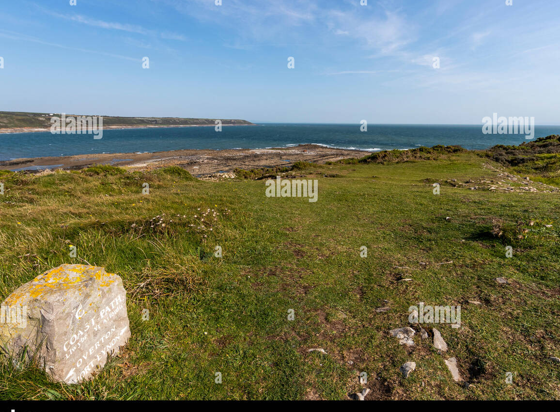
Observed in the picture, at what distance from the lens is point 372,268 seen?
25.6 ft

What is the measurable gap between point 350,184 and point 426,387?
17824mm

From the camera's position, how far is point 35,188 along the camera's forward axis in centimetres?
1807

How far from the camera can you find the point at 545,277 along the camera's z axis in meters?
6.48

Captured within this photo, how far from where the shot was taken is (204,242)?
916 centimetres

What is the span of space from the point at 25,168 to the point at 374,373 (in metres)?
67.8

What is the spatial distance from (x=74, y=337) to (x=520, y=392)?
6.27 m

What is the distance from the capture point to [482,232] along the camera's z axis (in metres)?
9.45

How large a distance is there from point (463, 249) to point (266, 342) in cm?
717

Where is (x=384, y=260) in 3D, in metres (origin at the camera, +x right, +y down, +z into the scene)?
(3.25, 1.70, 8.31)

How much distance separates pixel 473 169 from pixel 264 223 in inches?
998

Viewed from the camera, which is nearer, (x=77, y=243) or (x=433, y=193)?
(x=77, y=243)

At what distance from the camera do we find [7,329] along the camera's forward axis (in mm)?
3785

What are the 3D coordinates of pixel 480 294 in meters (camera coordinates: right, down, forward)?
(4.67, 2.06, 6.12)

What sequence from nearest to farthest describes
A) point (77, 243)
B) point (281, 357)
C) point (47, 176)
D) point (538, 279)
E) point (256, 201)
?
point (281, 357) < point (538, 279) < point (77, 243) < point (256, 201) < point (47, 176)

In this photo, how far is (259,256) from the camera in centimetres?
880

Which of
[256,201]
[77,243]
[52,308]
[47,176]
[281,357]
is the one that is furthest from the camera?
[47,176]

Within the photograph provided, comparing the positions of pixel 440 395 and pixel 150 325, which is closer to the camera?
pixel 440 395

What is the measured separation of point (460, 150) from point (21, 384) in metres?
53.9

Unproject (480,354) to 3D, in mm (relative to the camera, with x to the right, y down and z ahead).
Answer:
(3392, 2501, 4413)

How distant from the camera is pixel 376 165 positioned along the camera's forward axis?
34.7 meters

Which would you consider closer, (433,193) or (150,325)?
(150,325)

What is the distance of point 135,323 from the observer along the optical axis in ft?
17.2
